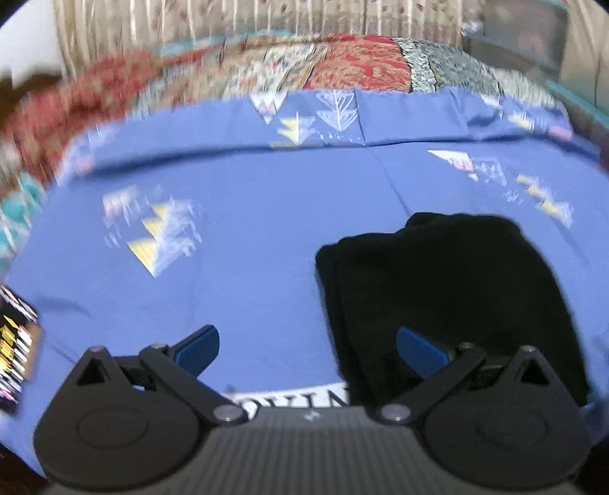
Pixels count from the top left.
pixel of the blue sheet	(235, 274)
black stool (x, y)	not in view
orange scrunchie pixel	not visible
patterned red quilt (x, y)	(357, 64)
